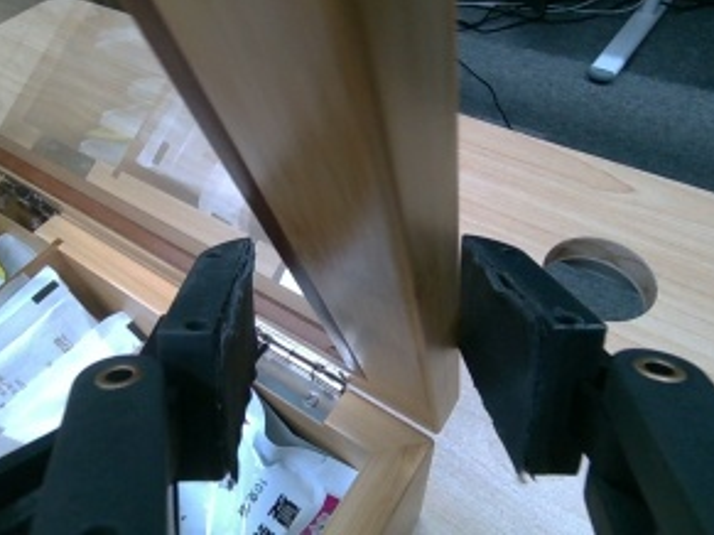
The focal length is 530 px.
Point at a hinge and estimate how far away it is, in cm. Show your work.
Pixel: (298, 376)
Endpoints: (277, 393), (306, 347)
Span in the image = √((306 - 277)² + (393 - 347)²) = 54 px
Actual span ≈ 1.5 cm
Depth = focal length × actual span / span in the image = 530 × 1.5 / 54 = 14.7 cm
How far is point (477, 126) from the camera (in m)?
0.335
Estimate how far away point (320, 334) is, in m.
0.151
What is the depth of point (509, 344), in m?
0.080
